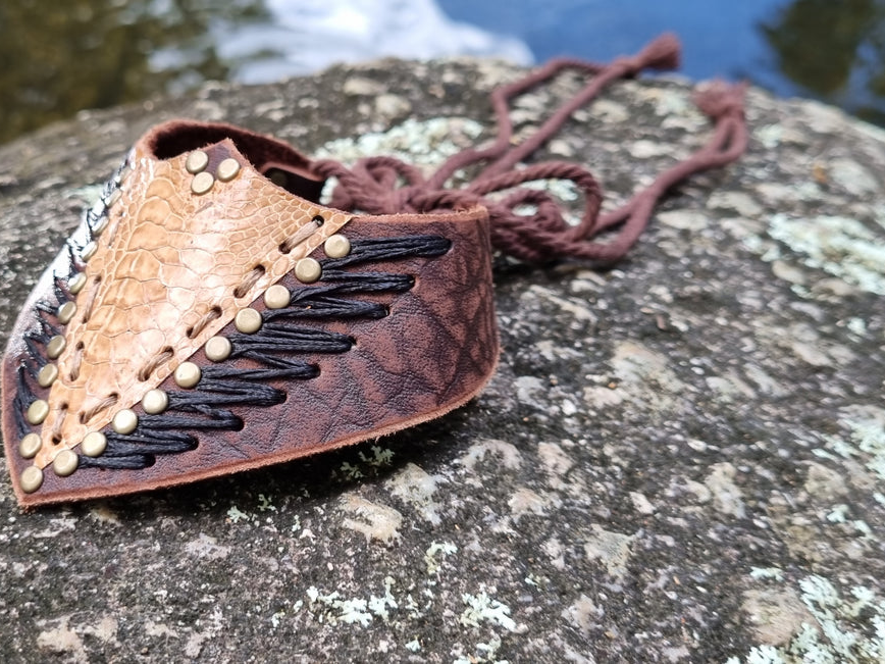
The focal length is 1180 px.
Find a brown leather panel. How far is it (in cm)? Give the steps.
Location: (356, 380)
Edge pixels: (24, 504), (488, 288)
Apparent size = sqrt((488 - 24)^2 + (504 - 288)^2) = 512 px
Real size: about 11.4 cm
Depth = focal length * real size / apparent size = 1180 * 11.4 / 512 = 26.3 cm
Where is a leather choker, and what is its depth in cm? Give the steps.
Location: (290, 295)
Edge pixels: (6, 407), (743, 118)
Apparent size = sqrt((743 - 6)^2 + (407 - 118)^2) = 792 px
Real size: about 17.6 cm
Depth = focal length * real size / apparent size = 1180 * 17.6 / 792 = 26.2 cm
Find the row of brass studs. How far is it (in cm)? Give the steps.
Location: (185, 368)
Edge pixels: (19, 477), (344, 236)
Apparent size = sqrt((344 - 19)^2 + (477 - 236)^2) = 405 px
Real size: about 8.7 cm
Depth = focal length * real size / apparent size = 1180 * 8.7 / 405 = 25.3 cm
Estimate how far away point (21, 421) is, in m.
0.263
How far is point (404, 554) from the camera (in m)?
0.259
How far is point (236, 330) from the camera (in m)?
0.257
